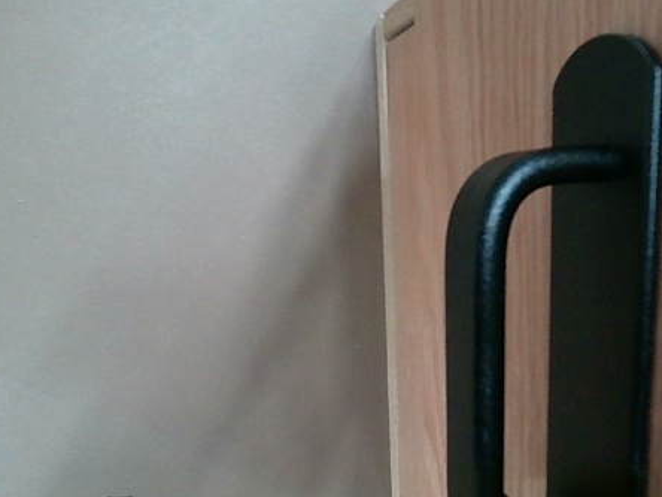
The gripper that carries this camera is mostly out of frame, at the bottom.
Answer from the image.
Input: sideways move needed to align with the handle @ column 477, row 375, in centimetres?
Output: 3.6 right
